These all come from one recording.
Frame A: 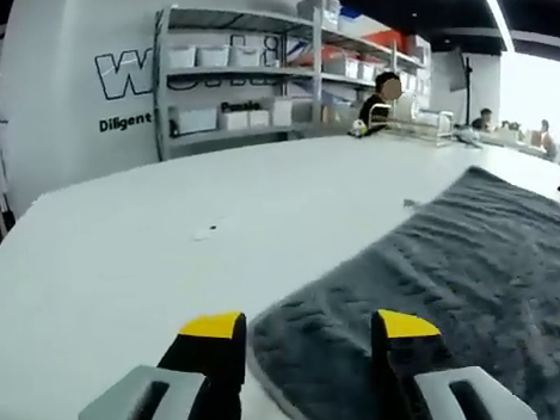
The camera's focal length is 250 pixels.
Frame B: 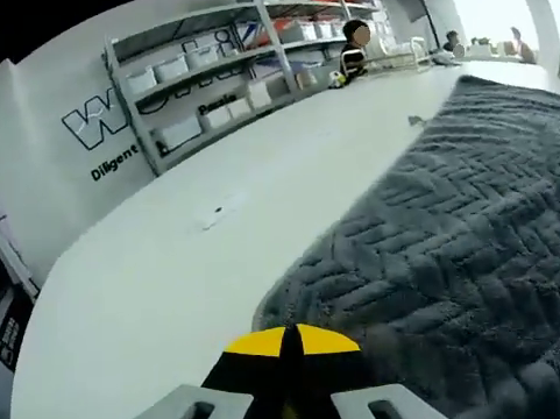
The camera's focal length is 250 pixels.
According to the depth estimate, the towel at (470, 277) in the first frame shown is twenty centimetres from the camera.
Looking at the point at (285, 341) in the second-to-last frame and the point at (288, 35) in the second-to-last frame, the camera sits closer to the point at (285, 341) in the second-to-last frame.
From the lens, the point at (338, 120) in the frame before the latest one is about two hundred eighty-six centimetres away.
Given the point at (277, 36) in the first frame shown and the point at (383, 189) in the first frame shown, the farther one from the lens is the point at (277, 36) in the first frame shown.
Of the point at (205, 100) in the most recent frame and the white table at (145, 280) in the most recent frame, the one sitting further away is the point at (205, 100) in the most recent frame.
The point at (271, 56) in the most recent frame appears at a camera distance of two hundred seventy-one centimetres.
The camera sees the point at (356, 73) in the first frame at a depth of two hundred seventy centimetres.
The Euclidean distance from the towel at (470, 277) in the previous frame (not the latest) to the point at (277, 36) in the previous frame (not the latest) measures three hundred twenty centimetres.
